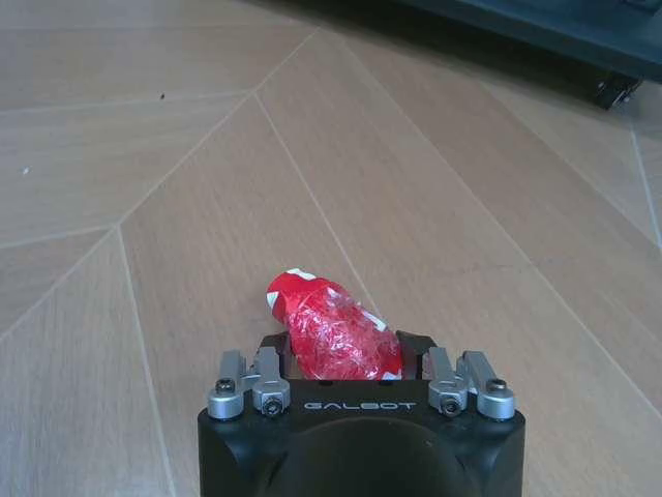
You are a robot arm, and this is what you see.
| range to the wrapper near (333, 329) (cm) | 20 |
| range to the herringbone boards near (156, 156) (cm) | 32 |
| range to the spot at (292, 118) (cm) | 38 |
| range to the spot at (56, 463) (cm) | 19 |
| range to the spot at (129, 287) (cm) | 25 |
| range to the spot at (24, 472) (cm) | 18 |
